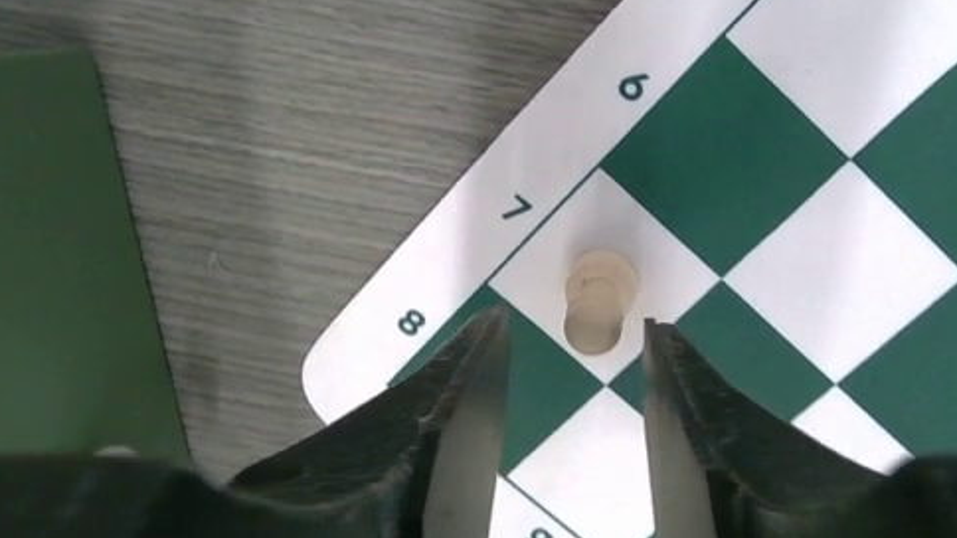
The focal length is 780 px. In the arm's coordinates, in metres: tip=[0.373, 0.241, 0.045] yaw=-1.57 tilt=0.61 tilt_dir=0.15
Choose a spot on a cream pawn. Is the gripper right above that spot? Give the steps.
Cream pawn: pixel (600, 301)
Spot straight below the gripper: (571, 337)
Offset right in the image ≈ 0.005 m
Offset up in the image ≈ 0.006 m
Image right, in the arm's axes = (cos(yaw), sin(yaw)) = (cos(-1.57), sin(-1.57)) = (0.001, -1.000)
Image up, in the arm's axes = (-sin(yaw), cos(yaw)) = (1.000, 0.001)
Move = offset right * image right + offset up * image up = 0.005 * (0.001, -1.000) + 0.006 * (1.000, 0.001) = (0.006, -0.005) m
Target = tip + move = (0.373, 0.241) + (0.006, -0.005) = (0.379, 0.236) m
Length of the move = sqrt(0.006^2 + (-0.005)^2) = 0.008 m
Lined up (within 0.02 m)? 0.008 < 0.02, so yes
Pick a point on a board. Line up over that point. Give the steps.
Board: pixel (938, 147)
Spot straight below the gripper: (571, 337)
Offset right in the image ≈ 0.072 m
Offset up in the image ≈ 0.035 m
Image right, in the arm's axes = (cos(yaw), sin(yaw)) = (cos(-1.57), sin(-1.57)) = (0.001, -1.000)
Image up, in the arm's axes = (-sin(yaw), cos(yaw)) = (1.000, 0.001)
Move = offset right * image right + offset up * image up = 0.072 * (0.001, -1.000) + 0.035 * (1.000, 0.001) = (0.035, -0.072) m
Target = tip + move = (0.373, 0.241) + (0.035, -0.072) = (0.408, 0.169) m
Length of the move = sqrt(0.035^2 + (-0.072)^2) = 0.080 m
Lined up already (within 0.02 m)? 0.080 >= 0.02, so no
